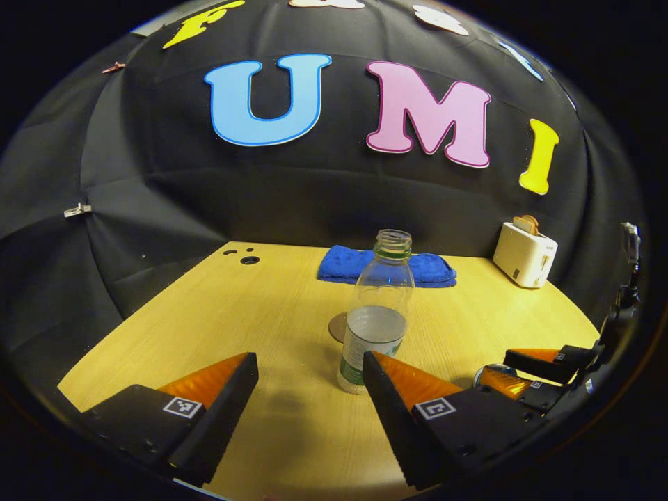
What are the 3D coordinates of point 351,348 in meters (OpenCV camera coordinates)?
(0.017, 0.102, 0.188)

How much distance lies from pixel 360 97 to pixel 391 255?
457 millimetres

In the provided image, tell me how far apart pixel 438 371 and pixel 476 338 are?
0.115 metres

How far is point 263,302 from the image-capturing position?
1.272 feet

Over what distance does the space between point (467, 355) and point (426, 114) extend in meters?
0.554

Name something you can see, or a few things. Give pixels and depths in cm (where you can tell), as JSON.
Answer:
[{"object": "clear uncapped water bottle", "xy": [376, 313]}, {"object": "round brown coaster", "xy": [337, 325], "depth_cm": 33.8}, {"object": "wooden table", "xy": [209, 328], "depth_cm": 30.4}]

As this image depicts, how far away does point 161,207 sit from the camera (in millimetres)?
504

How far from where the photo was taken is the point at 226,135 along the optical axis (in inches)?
16.66

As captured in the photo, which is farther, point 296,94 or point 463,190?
point 463,190

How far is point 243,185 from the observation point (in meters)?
0.509

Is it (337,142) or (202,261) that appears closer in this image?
(337,142)

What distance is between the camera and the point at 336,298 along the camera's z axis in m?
0.418

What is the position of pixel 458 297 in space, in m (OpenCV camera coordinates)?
(0.273, 0.113, 0.428)

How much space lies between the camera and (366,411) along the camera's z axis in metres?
0.188

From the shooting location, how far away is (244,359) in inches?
4.98

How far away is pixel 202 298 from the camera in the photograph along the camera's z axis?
0.379 metres

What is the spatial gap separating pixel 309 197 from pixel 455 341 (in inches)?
18.36

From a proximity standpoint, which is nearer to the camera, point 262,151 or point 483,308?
point 483,308
